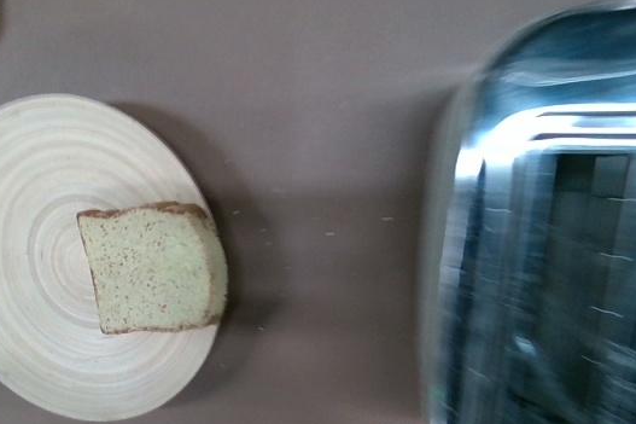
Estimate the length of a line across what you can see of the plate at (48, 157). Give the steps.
Actual span ≈ 30.6 cm
Opposite edges: (59, 95), (82, 418)
Span in pixels = sqrt((82 - 59)^2 + (418 - 95)^2) = 324 px
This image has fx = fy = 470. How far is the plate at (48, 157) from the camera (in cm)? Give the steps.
Depth = focal length * actual span / span in pixels = 470 * 30.6 / 324 = 44.4 cm
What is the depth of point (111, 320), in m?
0.433
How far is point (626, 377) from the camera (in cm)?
20.1
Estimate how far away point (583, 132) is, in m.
0.181
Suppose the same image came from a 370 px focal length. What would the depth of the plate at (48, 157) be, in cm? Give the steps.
Depth = focal length * actual span / span in pixels = 370 * 30.6 / 324 = 34.9 cm
